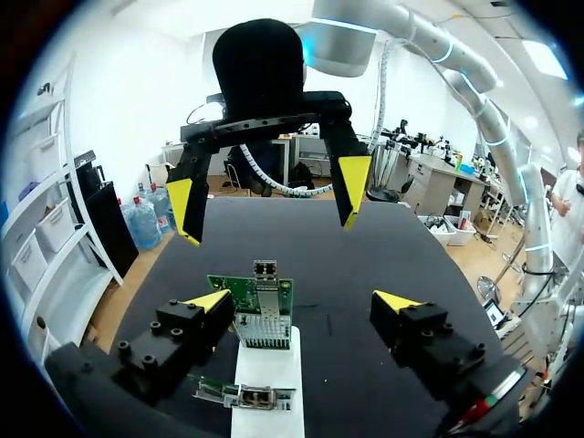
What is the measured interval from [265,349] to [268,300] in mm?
124

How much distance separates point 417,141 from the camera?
5.325 feet

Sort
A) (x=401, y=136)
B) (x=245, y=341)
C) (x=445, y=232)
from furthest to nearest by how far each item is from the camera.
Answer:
(x=401, y=136), (x=445, y=232), (x=245, y=341)

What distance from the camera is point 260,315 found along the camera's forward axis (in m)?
0.152

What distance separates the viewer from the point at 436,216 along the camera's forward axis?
65.27 inches

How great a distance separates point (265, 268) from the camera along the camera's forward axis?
13.0 cm

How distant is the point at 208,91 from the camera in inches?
84.88

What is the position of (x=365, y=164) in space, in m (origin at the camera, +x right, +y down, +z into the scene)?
(0.045, -0.041, 0.125)

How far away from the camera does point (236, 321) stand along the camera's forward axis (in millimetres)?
158

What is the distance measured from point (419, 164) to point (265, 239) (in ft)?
6.000

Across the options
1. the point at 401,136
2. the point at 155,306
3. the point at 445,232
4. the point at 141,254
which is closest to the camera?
the point at 155,306

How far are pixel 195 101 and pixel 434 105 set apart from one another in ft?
12.374

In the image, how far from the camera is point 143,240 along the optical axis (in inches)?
50.71

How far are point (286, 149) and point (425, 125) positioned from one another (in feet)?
7.331

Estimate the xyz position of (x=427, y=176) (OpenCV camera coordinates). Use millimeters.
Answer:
(1200, -442, 1499)

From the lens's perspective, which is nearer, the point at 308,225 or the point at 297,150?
the point at 308,225

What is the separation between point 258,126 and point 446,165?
8.048 ft

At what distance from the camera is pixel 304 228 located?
0.453m

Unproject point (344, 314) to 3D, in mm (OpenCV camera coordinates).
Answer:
(66, 139, 265)

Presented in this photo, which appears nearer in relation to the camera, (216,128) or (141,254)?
(216,128)

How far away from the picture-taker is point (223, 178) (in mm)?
2846

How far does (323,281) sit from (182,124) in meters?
3.224

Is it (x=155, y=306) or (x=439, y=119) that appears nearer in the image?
(x=155, y=306)
